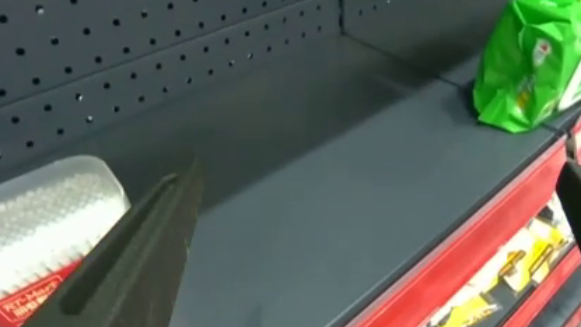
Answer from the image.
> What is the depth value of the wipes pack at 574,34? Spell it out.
Three hundred twenty-three millimetres.
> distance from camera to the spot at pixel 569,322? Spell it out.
One thousand twenty millimetres.
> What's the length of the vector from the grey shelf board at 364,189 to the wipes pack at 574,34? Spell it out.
One hundred ninety-six millimetres.
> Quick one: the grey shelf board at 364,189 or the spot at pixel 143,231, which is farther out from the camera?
The grey shelf board at 364,189.
